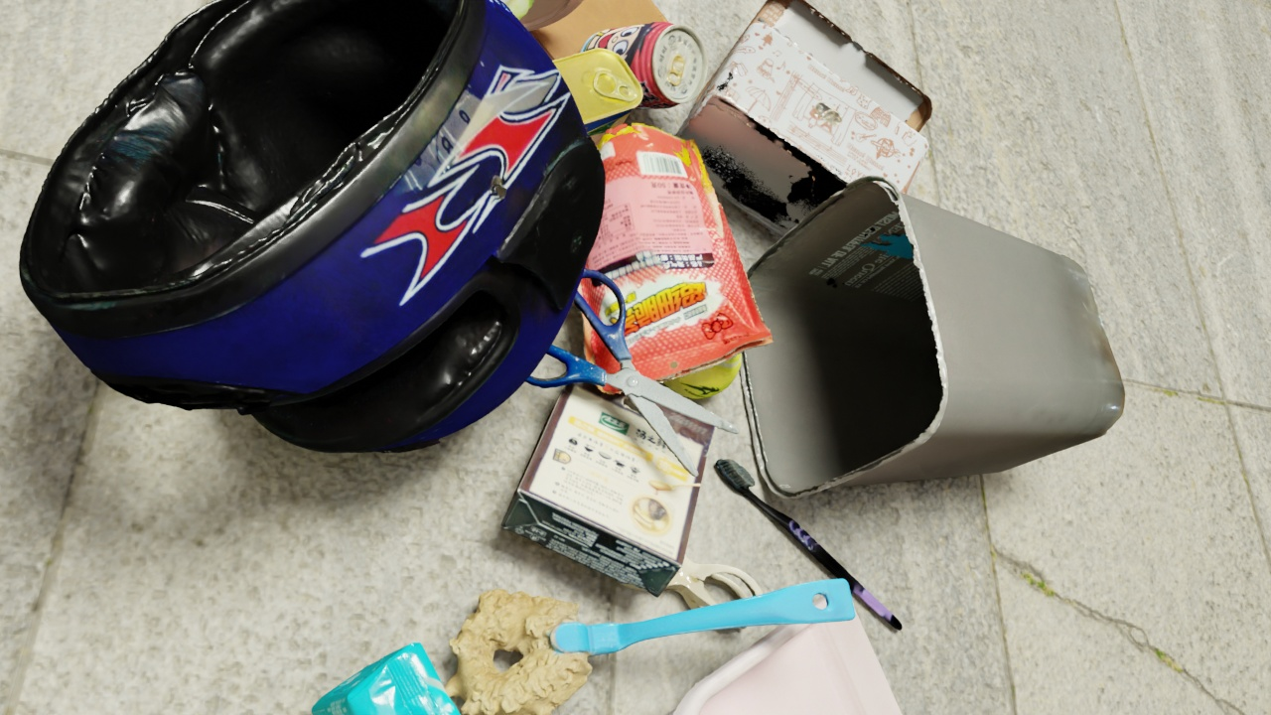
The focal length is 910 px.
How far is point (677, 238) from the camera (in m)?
0.635
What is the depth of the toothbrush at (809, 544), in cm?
68.4
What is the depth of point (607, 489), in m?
0.585
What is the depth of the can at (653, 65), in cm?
74.4
